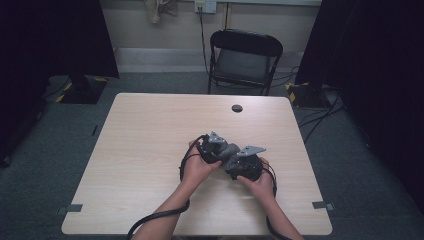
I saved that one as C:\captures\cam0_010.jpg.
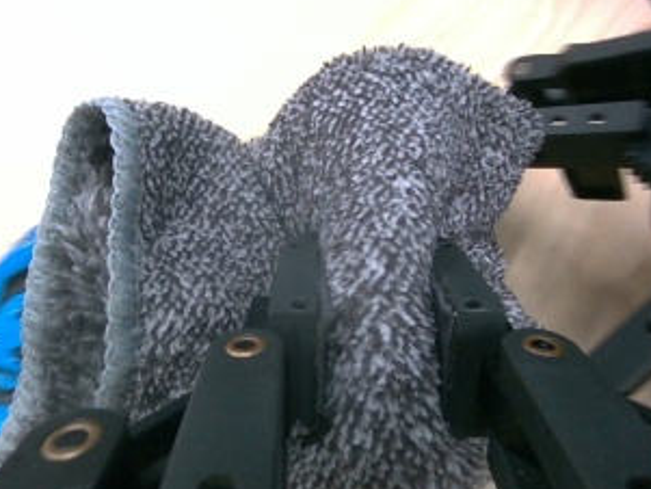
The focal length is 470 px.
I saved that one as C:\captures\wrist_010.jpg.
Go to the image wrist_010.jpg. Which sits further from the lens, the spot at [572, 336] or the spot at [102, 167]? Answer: spot at [572, 336]
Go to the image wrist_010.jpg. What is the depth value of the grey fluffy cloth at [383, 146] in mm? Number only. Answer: 85
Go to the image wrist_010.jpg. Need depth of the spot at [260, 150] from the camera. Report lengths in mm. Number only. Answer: 107
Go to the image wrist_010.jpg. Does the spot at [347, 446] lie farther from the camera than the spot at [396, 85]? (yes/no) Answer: No.
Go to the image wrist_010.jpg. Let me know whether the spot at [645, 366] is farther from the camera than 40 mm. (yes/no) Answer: Yes.
